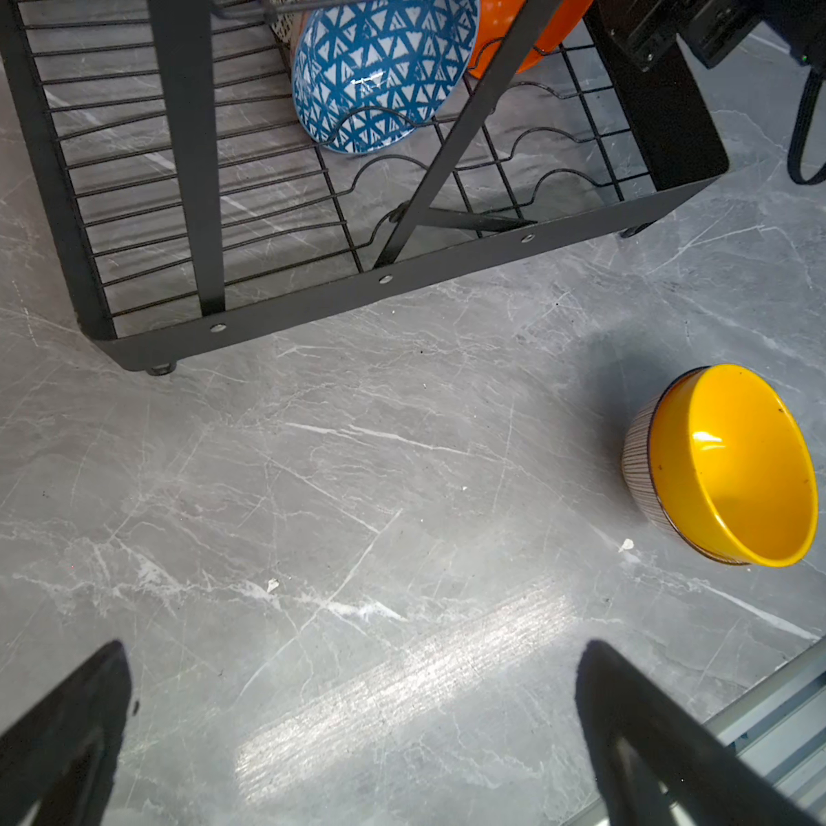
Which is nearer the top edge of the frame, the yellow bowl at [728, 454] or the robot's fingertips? the yellow bowl at [728, 454]
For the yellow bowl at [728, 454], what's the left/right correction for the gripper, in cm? 24.8 right
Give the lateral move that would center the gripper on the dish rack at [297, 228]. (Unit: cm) 4.3 left
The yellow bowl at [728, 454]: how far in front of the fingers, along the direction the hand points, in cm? 20.1
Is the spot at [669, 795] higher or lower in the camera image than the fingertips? lower
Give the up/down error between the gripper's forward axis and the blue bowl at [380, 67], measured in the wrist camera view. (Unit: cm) 13.9 up
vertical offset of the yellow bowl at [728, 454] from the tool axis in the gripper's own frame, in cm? 8.0 down
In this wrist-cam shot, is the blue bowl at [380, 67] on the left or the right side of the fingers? right
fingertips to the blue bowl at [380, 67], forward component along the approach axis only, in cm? 32.2
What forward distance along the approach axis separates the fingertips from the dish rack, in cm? 27.0
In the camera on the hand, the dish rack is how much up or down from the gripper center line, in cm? 4.7 up
